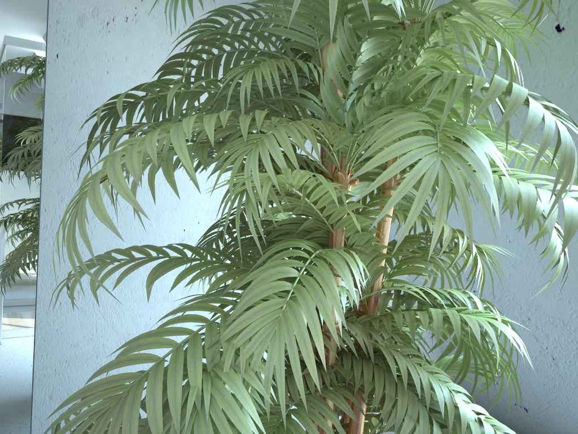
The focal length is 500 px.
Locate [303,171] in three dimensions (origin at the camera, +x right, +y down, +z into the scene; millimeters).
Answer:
(18, -57, 629)

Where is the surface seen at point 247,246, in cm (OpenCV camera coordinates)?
(-8, 6, 98)

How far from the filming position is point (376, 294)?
2.91 feet

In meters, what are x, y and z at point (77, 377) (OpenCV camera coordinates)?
(-0.72, 0.54, 1.69)

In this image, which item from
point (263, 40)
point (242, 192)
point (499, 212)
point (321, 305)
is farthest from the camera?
point (499, 212)

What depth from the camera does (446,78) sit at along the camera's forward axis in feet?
1.87

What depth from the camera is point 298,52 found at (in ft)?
3.64

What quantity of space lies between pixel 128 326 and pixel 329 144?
1.28 meters

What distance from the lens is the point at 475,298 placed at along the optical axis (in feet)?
2.82

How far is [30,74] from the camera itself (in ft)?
5.13

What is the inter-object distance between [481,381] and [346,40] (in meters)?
0.77

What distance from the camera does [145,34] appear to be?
5.68ft

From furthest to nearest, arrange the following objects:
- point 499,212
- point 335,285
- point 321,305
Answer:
point 499,212
point 335,285
point 321,305

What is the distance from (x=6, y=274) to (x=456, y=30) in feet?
4.96

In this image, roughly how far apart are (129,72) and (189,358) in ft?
4.46

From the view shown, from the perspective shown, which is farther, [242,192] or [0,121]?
[0,121]

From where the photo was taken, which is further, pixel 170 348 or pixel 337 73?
pixel 170 348

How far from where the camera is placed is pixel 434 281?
3.97ft

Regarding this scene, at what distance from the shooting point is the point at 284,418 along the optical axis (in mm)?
596

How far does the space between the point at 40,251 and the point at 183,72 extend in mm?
945

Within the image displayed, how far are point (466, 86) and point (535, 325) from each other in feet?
5.61

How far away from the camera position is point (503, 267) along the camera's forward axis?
1936 mm

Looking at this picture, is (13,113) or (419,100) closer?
(419,100)
